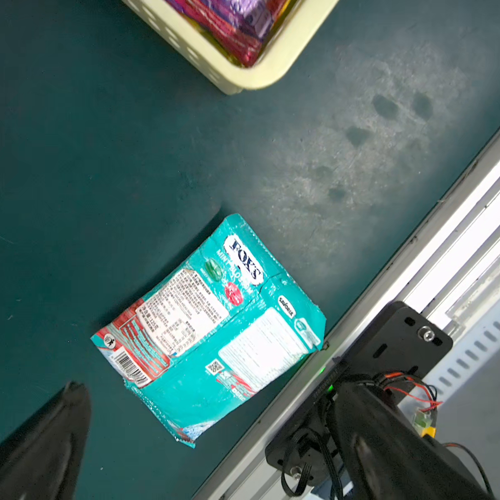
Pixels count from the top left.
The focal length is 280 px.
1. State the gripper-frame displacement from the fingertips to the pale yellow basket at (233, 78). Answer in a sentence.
I'd say 0.8 centimetres to the right, 9.2 centimetres up and 7.3 centimetres forward.
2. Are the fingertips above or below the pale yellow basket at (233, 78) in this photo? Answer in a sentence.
The fingertips appear below the pale yellow basket at (233, 78) in the photo.
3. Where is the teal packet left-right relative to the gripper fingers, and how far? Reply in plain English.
1.1 centimetres to the right to line up with the teal packet.
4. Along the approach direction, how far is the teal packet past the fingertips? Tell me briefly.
Something like 10.7 centimetres.
